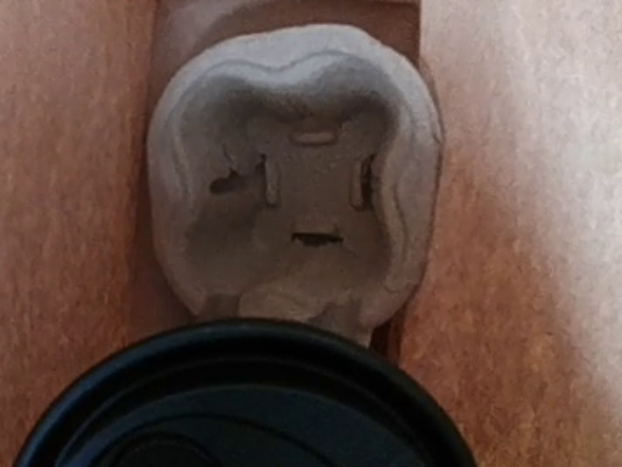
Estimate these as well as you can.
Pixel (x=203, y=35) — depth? Roughly 9.4 in
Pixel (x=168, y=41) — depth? Roughly 9.3 in
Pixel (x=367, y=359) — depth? Roughly 3.5 in
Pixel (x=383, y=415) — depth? Roughly 3.4 in
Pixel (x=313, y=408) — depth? Roughly 3.2 in
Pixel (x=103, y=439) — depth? Roughly 3.0 in
